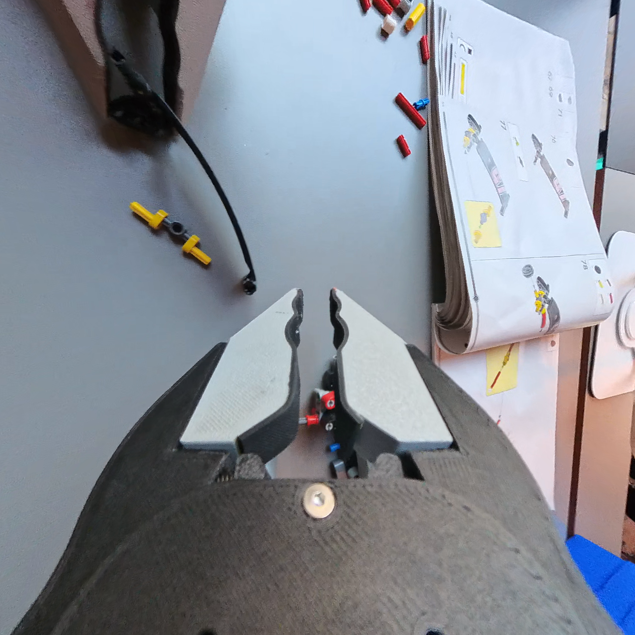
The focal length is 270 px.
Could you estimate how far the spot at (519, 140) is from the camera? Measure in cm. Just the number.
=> 24.6
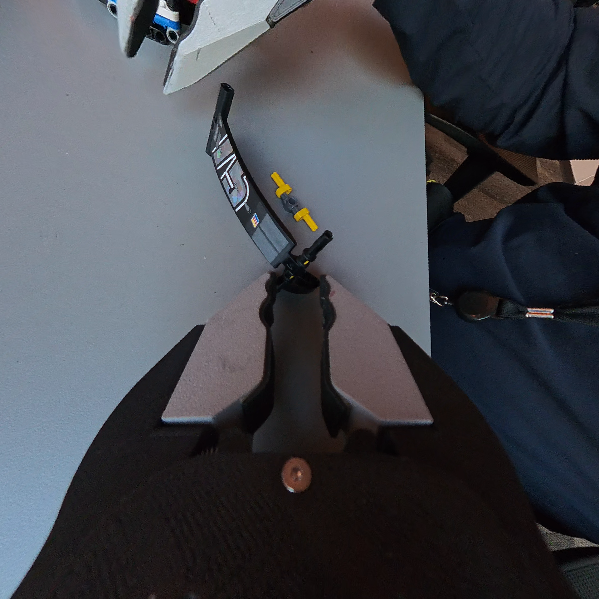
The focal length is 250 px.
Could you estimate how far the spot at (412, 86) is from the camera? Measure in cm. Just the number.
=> 27.5
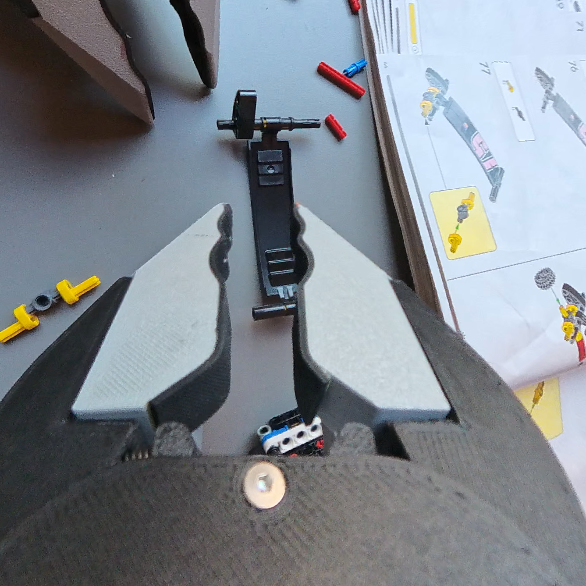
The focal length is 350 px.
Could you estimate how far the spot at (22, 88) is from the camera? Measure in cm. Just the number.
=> 13.8
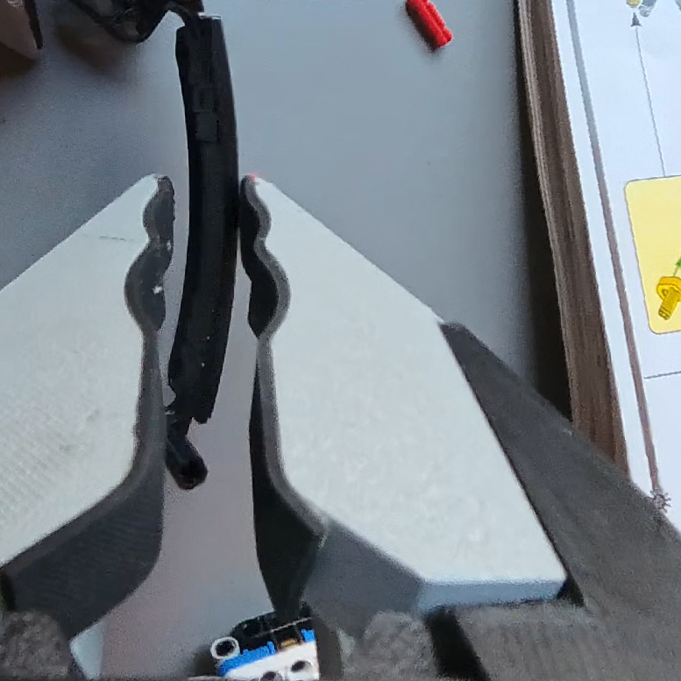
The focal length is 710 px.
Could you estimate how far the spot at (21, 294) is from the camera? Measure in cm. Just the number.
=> 9.3
